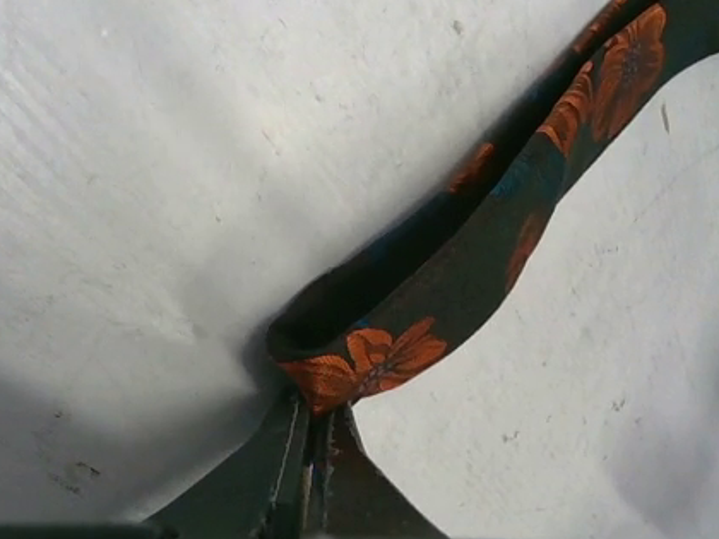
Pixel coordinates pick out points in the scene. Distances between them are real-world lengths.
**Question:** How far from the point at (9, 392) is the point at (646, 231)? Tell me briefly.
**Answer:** Somewhere around 22.2 centimetres.

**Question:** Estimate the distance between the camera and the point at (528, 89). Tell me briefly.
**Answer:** Estimated at 18.7 centimetres.

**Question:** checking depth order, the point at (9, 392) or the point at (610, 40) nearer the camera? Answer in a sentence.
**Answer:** The point at (9, 392) is closer to the camera.

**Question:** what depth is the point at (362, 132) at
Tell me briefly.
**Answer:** Estimated at 14.8 centimetres.

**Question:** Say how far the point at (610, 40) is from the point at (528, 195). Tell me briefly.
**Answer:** Looks like 5.8 centimetres.

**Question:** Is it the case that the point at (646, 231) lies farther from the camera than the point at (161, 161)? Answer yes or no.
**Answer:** yes

